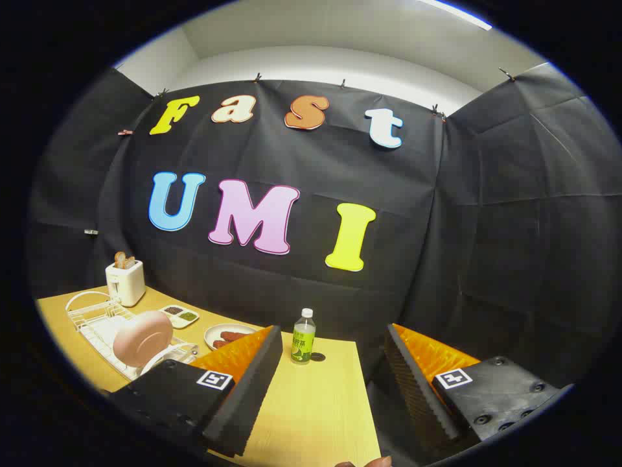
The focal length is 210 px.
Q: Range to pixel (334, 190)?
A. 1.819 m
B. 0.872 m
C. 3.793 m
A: B. 0.872 m
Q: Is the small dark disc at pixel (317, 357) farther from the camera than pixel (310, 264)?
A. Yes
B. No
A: B. No
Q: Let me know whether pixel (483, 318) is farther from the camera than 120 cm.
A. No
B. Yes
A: A. No
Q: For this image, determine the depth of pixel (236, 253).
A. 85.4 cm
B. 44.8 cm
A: A. 85.4 cm
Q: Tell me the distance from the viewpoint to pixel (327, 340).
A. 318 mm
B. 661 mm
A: B. 661 mm
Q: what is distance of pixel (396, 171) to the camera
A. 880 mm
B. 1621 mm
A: A. 880 mm
